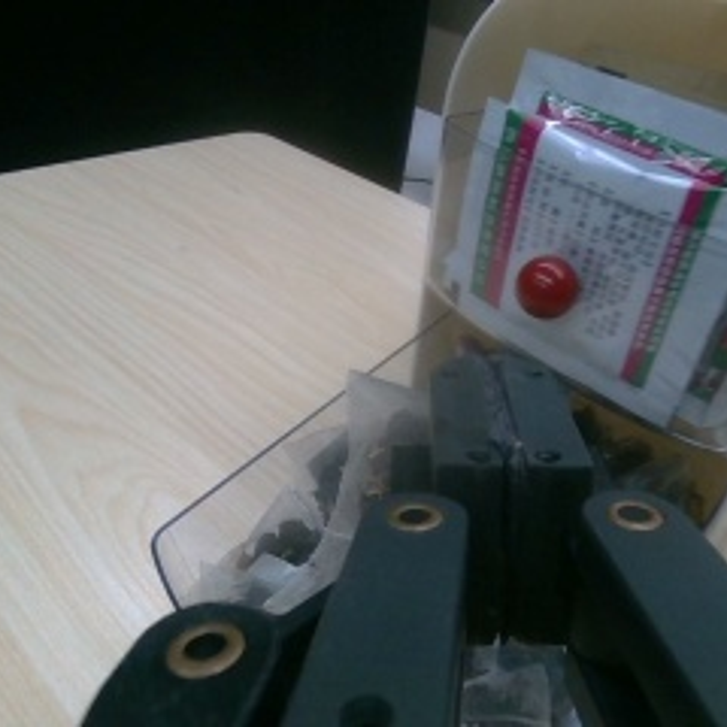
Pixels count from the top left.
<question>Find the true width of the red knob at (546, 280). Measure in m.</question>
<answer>0.016 m.</answer>
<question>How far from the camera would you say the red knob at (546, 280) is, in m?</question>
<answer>0.176 m.</answer>
